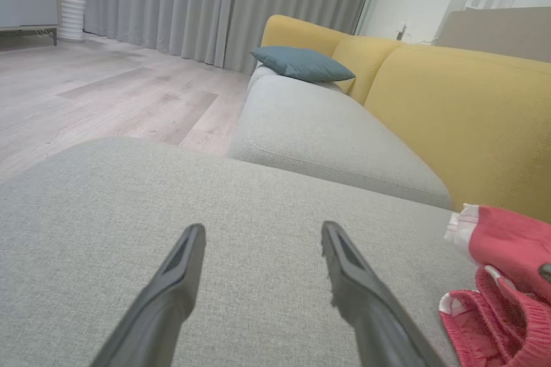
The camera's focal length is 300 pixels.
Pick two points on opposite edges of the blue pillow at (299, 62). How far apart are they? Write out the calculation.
Actual size ≈ 64.6 cm
Edges: (252, 51), (355, 77)
Size in pixels = √((355 - 252)² + (77 - 51)²) = 106 px
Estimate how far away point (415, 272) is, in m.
0.315
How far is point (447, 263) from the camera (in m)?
0.344
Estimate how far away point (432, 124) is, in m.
0.941
